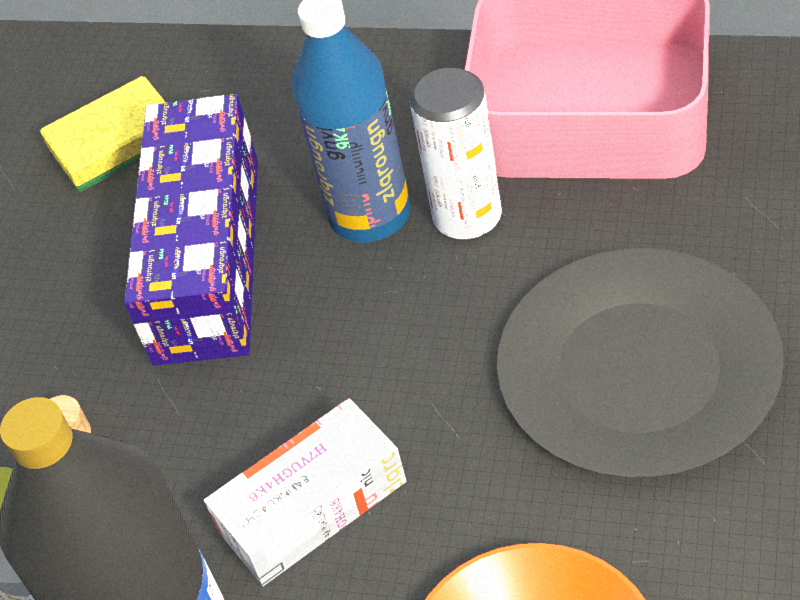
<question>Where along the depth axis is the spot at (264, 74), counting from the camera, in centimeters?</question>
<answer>approx. 132.4 cm</answer>
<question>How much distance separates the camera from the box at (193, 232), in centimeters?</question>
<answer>approx. 111.7 cm</answer>
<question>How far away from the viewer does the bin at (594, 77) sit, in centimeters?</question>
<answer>approx. 126.0 cm</answer>
